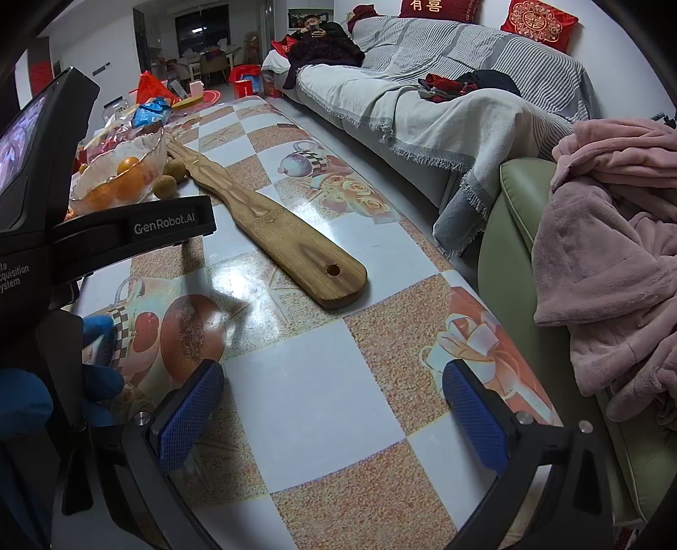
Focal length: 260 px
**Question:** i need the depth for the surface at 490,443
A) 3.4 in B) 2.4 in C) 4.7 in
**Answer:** B)

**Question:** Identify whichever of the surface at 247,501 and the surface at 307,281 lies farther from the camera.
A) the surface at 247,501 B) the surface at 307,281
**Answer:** B)

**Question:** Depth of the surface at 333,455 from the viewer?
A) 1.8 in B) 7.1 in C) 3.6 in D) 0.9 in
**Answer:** C)

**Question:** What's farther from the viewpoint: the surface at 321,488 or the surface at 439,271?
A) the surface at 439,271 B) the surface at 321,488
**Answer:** A)

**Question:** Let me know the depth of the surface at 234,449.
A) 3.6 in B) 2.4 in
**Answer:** A)

